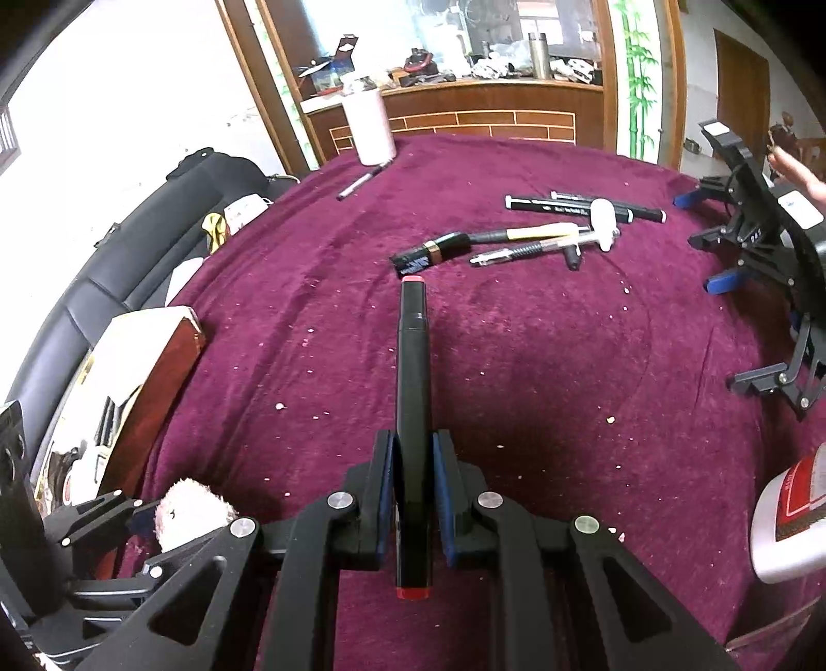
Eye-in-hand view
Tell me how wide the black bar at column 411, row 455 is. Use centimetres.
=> Roughly 1.3 centimetres
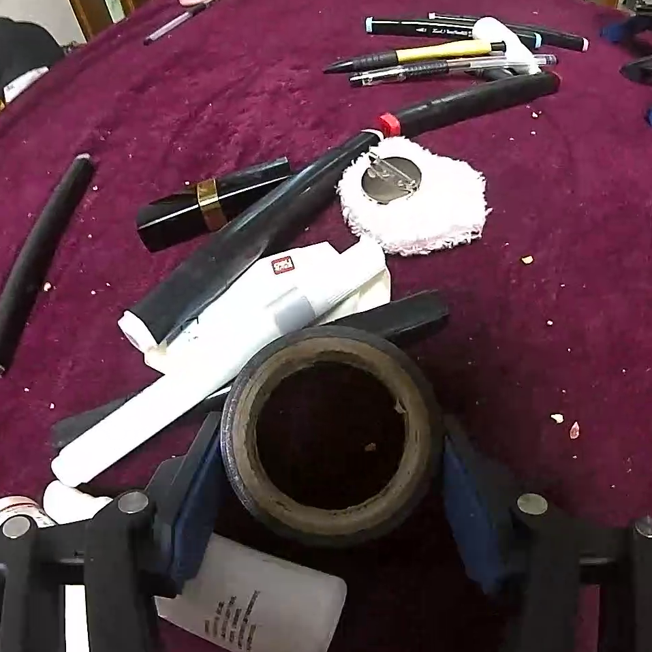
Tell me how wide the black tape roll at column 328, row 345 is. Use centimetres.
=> Roughly 5.7 centimetres
